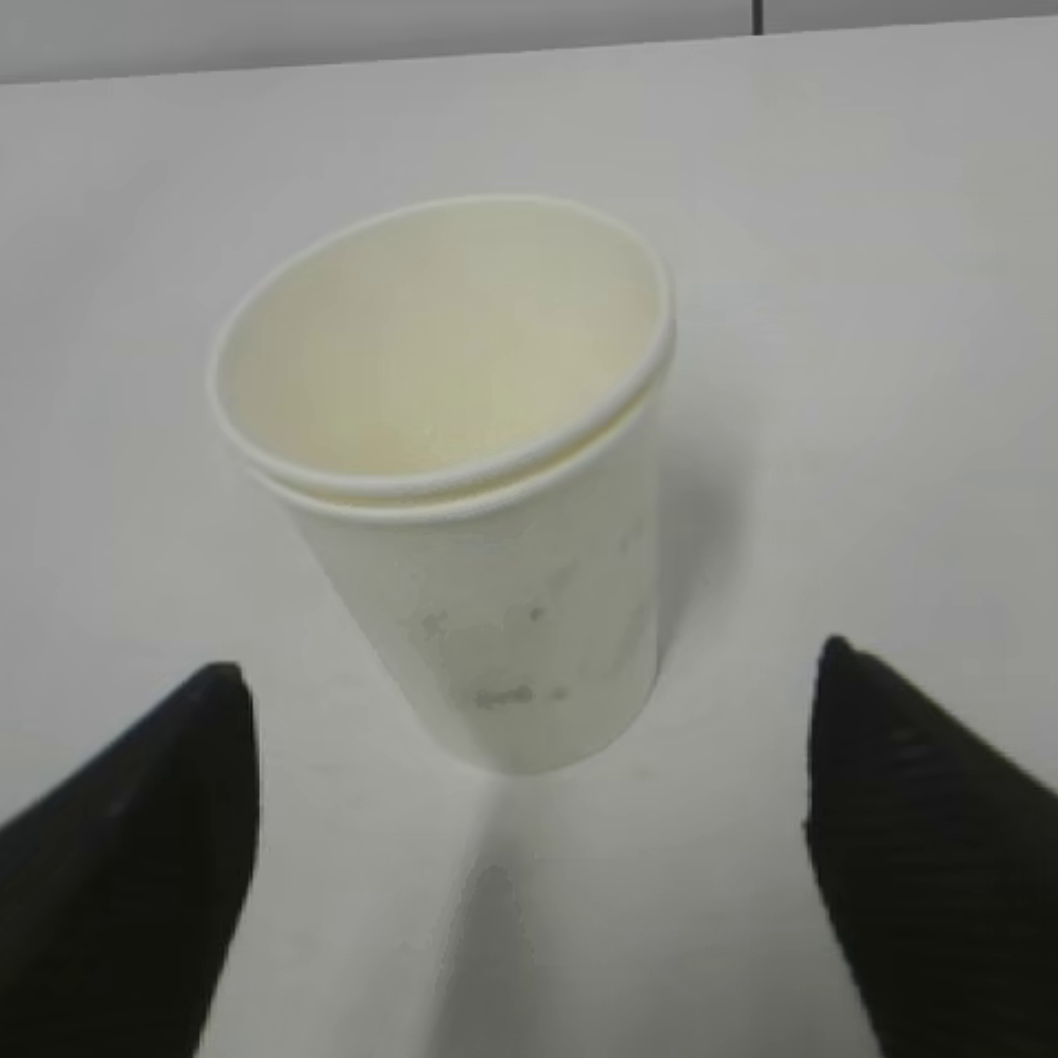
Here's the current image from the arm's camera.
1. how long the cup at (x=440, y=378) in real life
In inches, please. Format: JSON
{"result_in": 3.7}
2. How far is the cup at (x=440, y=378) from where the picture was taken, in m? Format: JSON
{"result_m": 0.206}
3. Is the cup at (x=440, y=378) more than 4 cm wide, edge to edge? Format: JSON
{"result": true}
